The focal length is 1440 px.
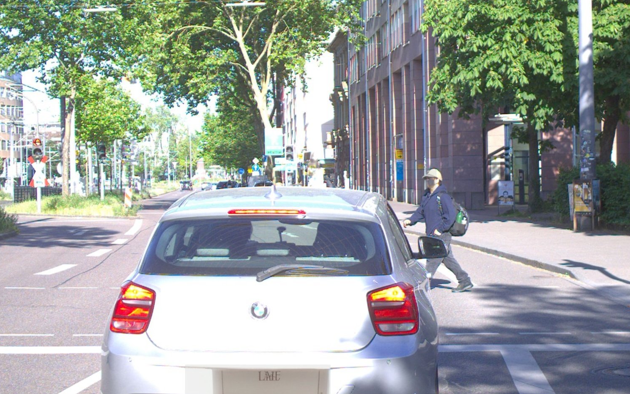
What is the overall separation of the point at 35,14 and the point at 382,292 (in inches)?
2205

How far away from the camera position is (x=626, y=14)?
3778 centimetres

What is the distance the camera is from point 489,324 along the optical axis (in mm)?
14792

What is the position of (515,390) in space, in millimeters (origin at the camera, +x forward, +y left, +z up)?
(10015, -1396, -1339)

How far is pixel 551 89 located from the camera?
40496mm

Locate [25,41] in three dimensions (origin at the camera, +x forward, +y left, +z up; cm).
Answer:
(6402, 1280, 681)

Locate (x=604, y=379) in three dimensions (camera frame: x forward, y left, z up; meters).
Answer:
(10.69, -2.15, -1.35)

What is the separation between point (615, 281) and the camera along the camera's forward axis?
20.6 meters

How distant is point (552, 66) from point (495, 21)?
356 cm

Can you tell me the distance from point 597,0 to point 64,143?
29.8 m

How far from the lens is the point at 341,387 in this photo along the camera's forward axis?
22.6ft

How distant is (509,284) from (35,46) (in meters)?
44.7

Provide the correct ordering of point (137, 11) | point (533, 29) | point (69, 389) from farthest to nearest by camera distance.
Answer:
point (137, 11) → point (533, 29) → point (69, 389)

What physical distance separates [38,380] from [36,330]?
3681 millimetres

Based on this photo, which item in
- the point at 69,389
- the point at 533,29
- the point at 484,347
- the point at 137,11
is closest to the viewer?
the point at 69,389

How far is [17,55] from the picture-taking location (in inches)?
2411

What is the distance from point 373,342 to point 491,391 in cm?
323

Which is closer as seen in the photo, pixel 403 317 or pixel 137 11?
pixel 403 317

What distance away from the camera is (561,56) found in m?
37.2

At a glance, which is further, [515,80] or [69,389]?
[515,80]

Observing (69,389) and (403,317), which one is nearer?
(403,317)

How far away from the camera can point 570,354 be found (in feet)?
40.2

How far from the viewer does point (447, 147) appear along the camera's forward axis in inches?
2654
